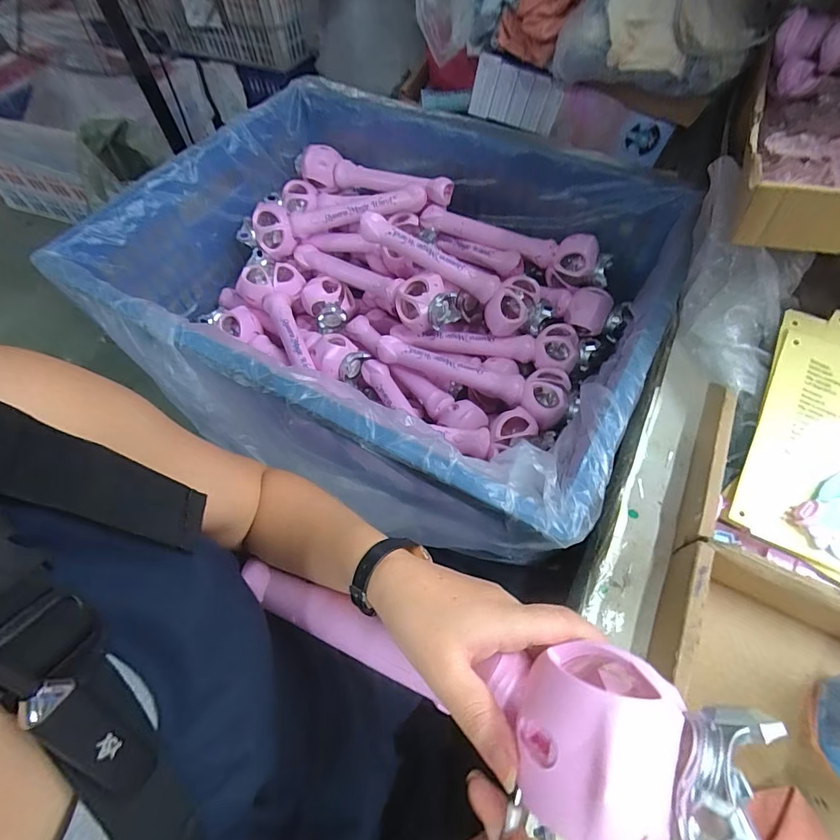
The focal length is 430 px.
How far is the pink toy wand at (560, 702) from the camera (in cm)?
26.3
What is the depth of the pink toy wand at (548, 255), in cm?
80.5
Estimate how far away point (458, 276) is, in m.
0.712
